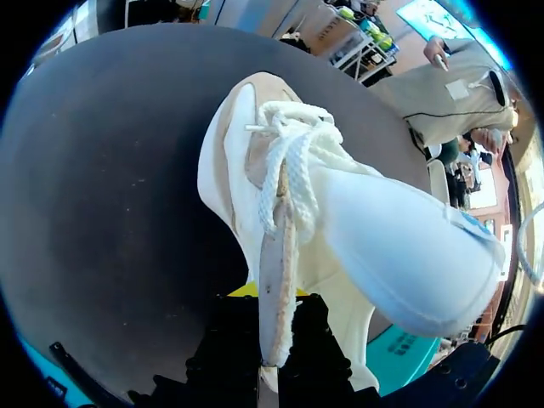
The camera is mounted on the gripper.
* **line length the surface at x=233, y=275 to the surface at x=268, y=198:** 12 centimeters.
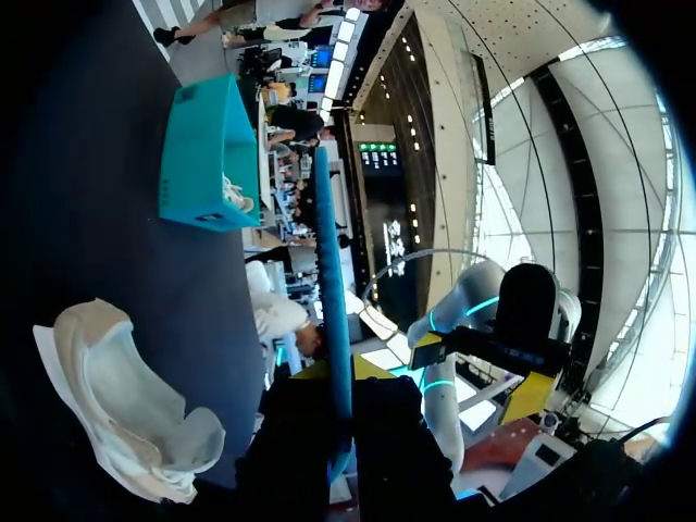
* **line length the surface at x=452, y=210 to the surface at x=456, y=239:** 77 centimeters.
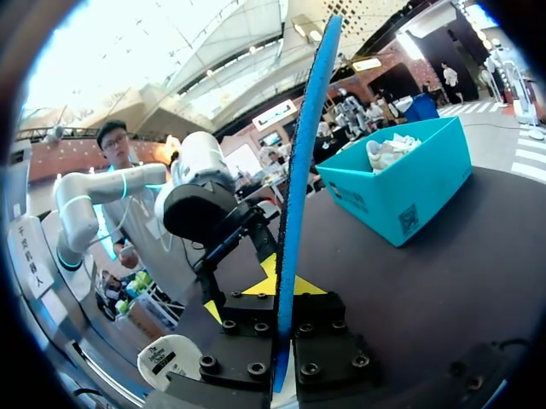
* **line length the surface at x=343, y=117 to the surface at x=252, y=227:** 492 centimeters.
